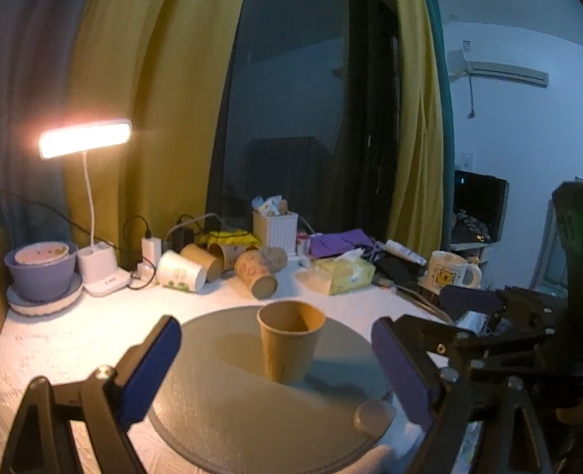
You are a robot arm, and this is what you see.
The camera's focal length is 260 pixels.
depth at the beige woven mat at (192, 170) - Not in frame.
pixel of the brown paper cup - (291, 342)
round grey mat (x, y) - (233, 422)
